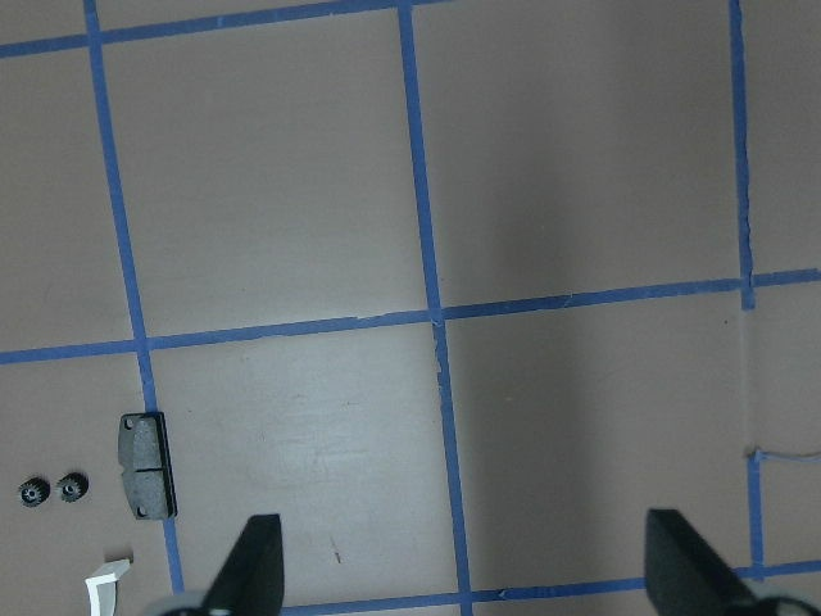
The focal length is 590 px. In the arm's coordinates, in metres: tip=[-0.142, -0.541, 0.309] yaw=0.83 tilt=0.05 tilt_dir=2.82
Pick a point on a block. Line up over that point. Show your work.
Block: pixel (145, 465)
Where the gripper would land: (441, 357)
Gap right in the picture ≈ -0.242 m
Gap up in the picture ≈ -0.083 m
Picture right, in the arm's axes = (cos(yaw), sin(yaw)) = (cos(0.83), sin(0.83)) = (0.675, 0.738)
Picture up, in the arm's axes = (-sin(yaw), cos(yaw)) = (-0.738, 0.675)
Move = gap right × picture right + gap up × picture up = -0.242 × (0.675, 0.738) + (-0.083) × (-0.738, 0.675) = (-0.102, -0.235) m
Goal = tip + move = (-0.142, -0.541) + (-0.102, -0.235) = (-0.244, -0.776) m
Distance to move = √((-0.102)² + (-0.235)²) = 0.256 m
Lined up already (within 0.02 m)? 0.256 ≥ 0.02, so no
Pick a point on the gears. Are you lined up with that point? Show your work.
Gears: pixel (76, 485)
Where the gripper would land: (441, 357)
Gap right in the picture ≈ -0.302 m
Gap up in the picture ≈ -0.100 m
Picture right, in the arm's axes = (cos(yaw), sin(yaw)) = (cos(0.83), sin(0.83)) = (0.675, 0.738)
Picture up, in the arm's axes = (-sin(yaw), cos(yaw)) = (-0.738, 0.675)
Move = gap right × picture right + gap up × picture up = -0.302 × (0.675, 0.738) + (-0.100) × (-0.738, 0.675) = (-0.130, -0.290) m
Goal = tip + move = (-0.142, -0.541) + (-0.130, -0.290) = (-0.272, -0.831) m
Distance to move = √((-0.130)² + (-0.290)²) = 0.318 m
Lined up (within 0.02 m)? 0.318 ≥ 0.02, so no
